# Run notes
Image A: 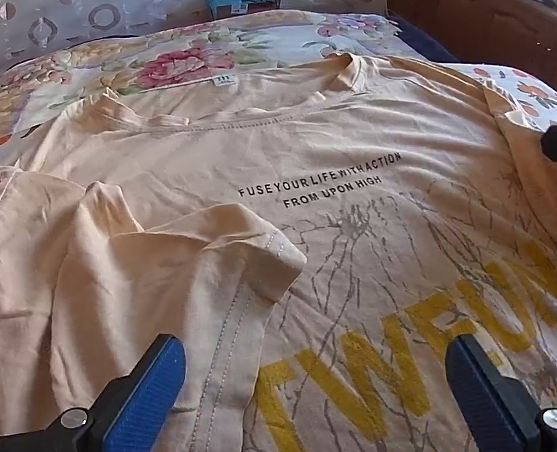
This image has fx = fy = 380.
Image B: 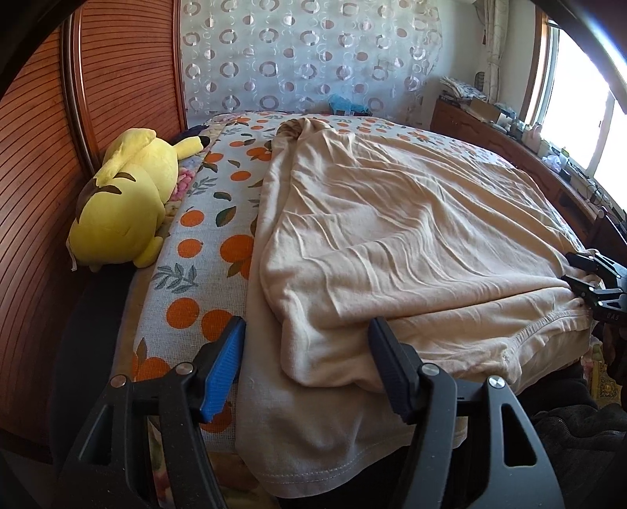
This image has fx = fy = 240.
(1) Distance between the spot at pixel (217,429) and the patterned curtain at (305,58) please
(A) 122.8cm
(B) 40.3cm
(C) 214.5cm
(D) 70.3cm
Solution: (C)
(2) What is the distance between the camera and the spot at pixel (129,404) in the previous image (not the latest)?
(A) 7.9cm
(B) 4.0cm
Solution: (A)
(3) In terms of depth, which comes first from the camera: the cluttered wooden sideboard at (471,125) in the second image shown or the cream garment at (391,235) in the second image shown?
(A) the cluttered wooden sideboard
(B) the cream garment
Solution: (B)
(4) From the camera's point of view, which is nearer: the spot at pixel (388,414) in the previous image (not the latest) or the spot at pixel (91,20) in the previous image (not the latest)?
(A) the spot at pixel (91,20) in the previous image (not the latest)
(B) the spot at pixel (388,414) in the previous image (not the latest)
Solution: (B)
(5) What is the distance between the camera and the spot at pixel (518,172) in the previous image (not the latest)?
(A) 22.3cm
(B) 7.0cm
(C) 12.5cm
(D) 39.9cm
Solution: (A)
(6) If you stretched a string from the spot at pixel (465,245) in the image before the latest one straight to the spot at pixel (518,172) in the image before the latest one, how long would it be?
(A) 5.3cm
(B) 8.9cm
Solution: (B)
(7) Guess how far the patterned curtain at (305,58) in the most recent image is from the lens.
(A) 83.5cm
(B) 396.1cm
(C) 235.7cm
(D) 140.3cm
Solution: (D)
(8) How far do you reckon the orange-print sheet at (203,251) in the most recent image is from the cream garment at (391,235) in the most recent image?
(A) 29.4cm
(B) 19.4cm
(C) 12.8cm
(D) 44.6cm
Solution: (C)
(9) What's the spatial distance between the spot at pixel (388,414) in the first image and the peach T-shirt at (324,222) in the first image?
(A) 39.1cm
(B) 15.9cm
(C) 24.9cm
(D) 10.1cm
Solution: (D)
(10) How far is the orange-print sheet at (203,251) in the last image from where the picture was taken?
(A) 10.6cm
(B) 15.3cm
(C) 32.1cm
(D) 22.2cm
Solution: (B)
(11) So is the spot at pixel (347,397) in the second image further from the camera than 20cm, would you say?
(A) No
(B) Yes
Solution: (A)
